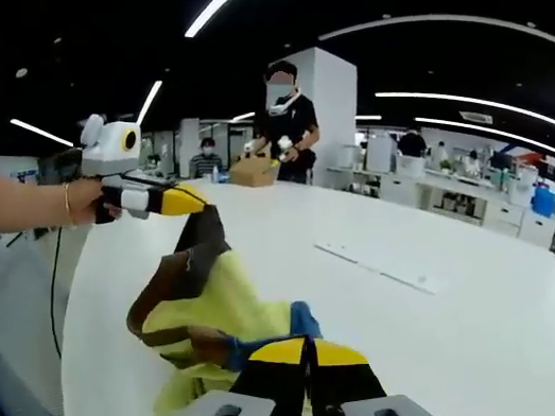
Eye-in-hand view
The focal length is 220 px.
| pixel (371, 305) camera depth | 0.301 metres |
| straight-line distance pixel (467, 202) to pixel (462, 313) | 4.424 metres |
| spatial distance pixel (261, 293) to pixel (400, 186) | 2.147 metres |
| viewer distance to pixel (224, 218) | 0.742 metres |
| camera-to-pixel (467, 202) distance | 3.175 metres |
